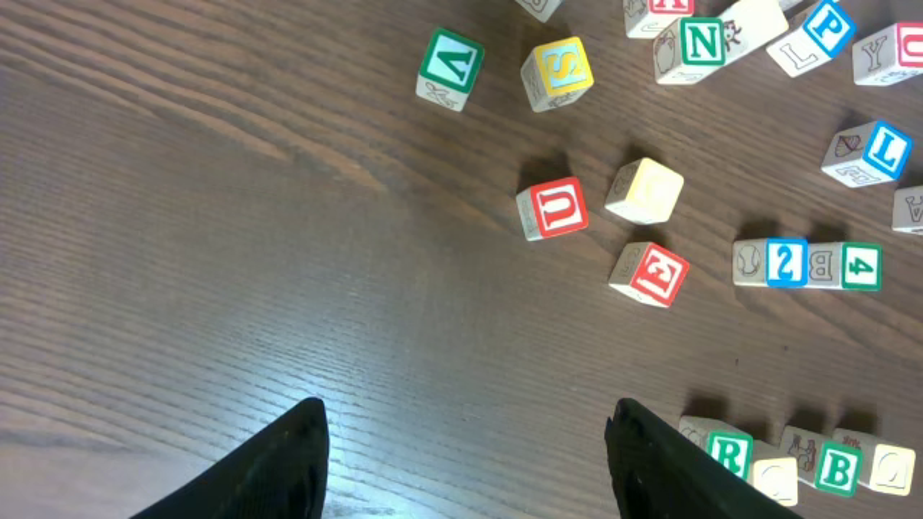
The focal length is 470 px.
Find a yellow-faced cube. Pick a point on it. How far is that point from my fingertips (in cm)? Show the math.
Where the fingertips would meet: pixel (460, 426), depth ~ 9.5 cm
Yellow-faced cube: pixel (645, 189), depth ~ 27.5 cm
Forward = object depth - fingertip depth = 27.5 - 9.5 = 18.0 cm
Right of the fingertips ~ 10.7 cm
Down from the fingertips ~ -7.5 cm
Total distance = sqrt(forward**2 + right**2 + down**2) = sqrt(18.0**2 + 10.7**2 + (-7.5)**2) = 22.2 cm
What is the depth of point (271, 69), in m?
0.275
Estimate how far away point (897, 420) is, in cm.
33.3
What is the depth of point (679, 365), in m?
0.309
